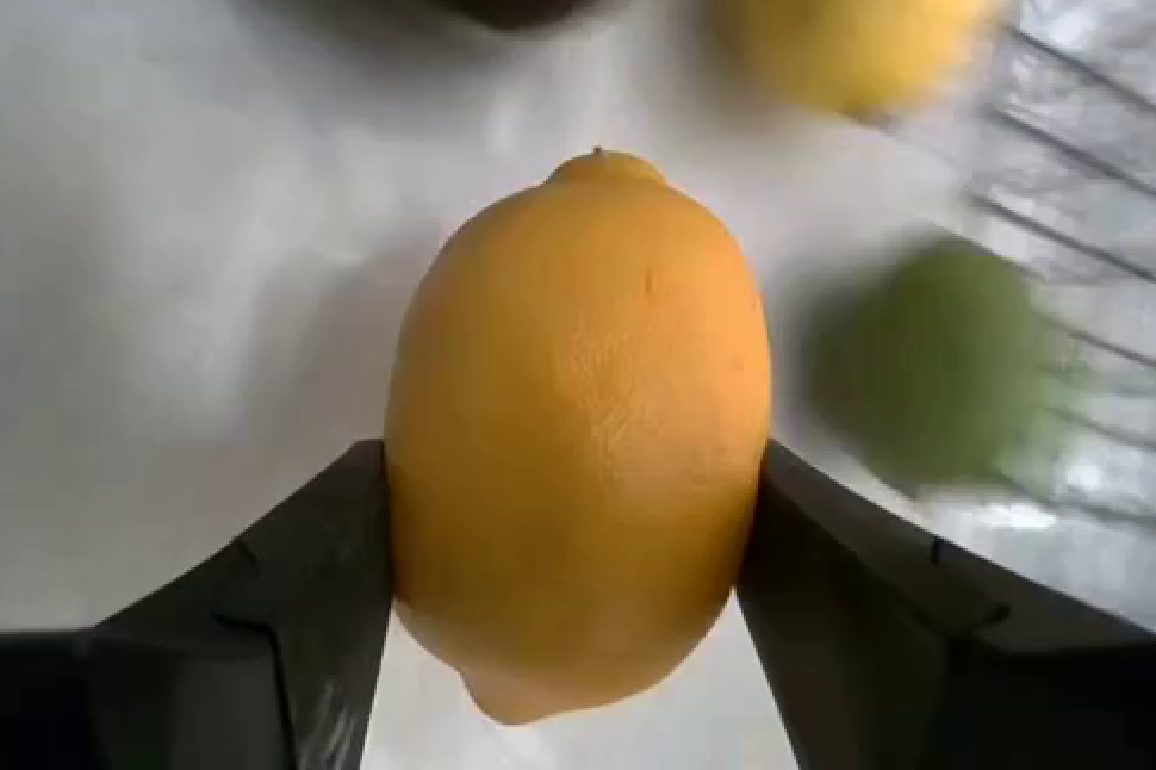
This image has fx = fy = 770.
* **the yellow lemon located at (578, 423) - width (centimetres):** 4.5
* **object length the yellow lemon located at (578, 423) (centimetres):** 7.0
* **depth of the yellow lemon located at (578, 423) (centimetres):** 8.2
